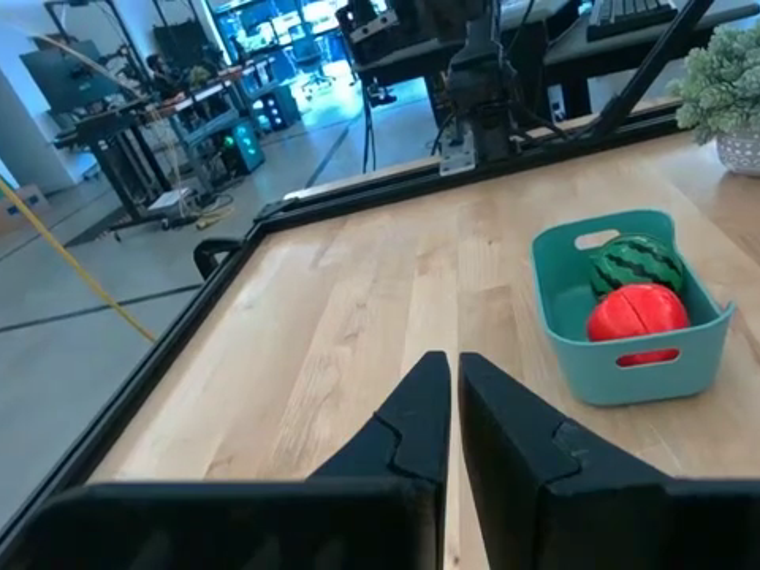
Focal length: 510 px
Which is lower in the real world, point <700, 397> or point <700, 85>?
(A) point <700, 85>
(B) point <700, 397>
B
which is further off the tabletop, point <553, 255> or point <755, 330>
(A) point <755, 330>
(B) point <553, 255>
B
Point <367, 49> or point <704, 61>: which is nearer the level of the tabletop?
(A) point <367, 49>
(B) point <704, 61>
B
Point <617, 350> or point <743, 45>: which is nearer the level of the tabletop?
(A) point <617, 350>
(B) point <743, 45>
A
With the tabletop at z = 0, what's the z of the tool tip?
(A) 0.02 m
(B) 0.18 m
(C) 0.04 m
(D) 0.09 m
B
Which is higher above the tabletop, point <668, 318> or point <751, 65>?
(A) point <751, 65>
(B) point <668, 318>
A
